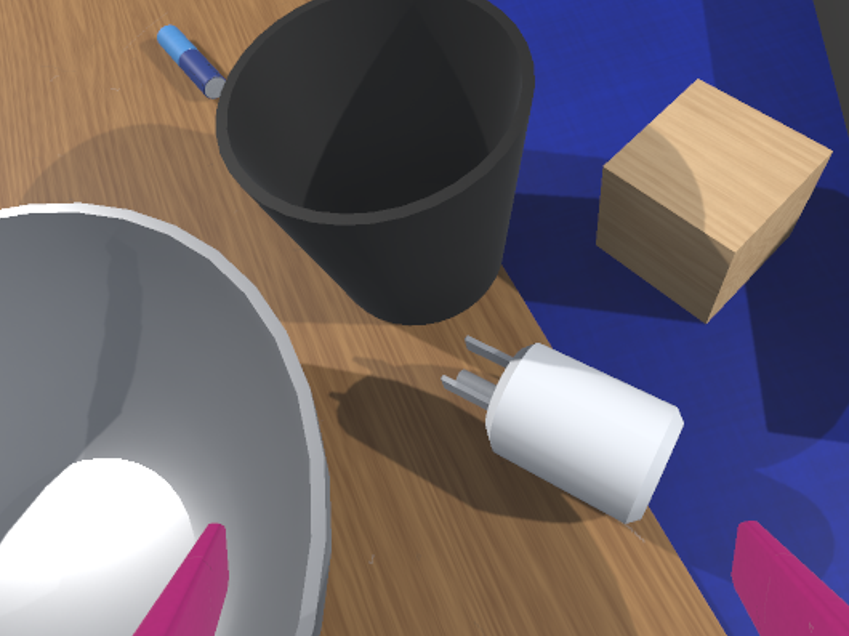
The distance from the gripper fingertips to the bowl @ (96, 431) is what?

My estimate: 15.9 centimeters.

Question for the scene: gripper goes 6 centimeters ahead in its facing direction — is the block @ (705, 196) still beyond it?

yes

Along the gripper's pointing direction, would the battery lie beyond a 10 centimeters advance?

yes

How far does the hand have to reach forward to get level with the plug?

Approximately 6.1 centimeters.

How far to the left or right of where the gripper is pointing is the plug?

Should be 2.8 centimeters right.

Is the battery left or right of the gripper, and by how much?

Approximately 9.8 centimeters left.

